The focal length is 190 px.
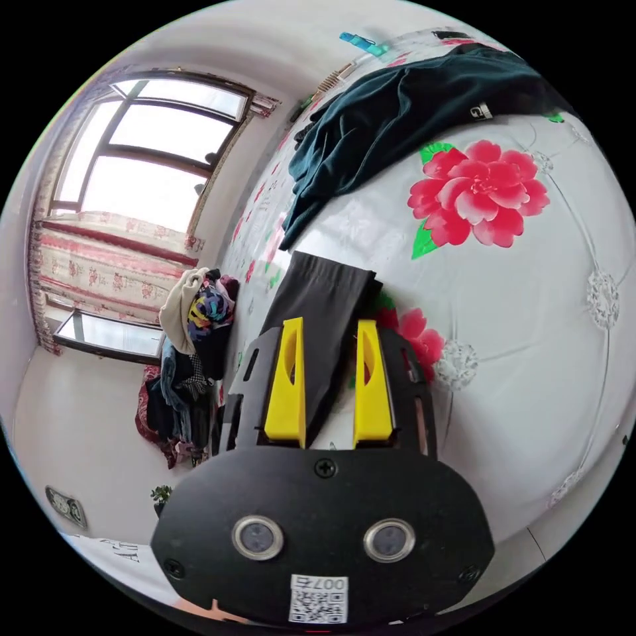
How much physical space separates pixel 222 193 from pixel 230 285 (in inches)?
57.80

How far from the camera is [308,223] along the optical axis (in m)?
0.36

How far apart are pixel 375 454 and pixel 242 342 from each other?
22.70 inches

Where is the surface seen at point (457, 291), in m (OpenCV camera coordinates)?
(0.113, -0.026, 0.126)

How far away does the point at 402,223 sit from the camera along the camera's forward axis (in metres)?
0.18

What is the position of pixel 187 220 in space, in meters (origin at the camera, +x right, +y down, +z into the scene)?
(-1.513, -1.183, 1.623)

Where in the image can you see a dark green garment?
(404, 106)

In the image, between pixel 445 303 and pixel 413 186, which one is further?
pixel 413 186

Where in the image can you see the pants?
(324, 298)

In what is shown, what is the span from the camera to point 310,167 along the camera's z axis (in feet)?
1.09

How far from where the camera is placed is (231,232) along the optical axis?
1.68 meters

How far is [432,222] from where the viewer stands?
0.15 metres

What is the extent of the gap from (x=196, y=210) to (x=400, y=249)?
2.08 m

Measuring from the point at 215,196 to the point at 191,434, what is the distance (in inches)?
82.26

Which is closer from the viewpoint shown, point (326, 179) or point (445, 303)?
point (445, 303)

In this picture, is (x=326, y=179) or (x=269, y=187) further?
(x=269, y=187)

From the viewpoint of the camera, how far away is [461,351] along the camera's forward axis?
116 mm

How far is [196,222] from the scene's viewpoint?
1482 mm

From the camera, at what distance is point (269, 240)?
54.5 cm
